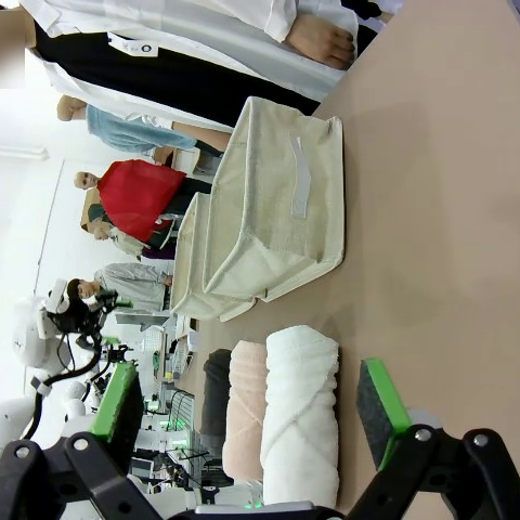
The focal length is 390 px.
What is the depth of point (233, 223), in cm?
72.2
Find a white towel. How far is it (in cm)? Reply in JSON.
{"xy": [299, 417], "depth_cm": 39.1}
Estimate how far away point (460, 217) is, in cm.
29.6
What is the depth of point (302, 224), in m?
0.46
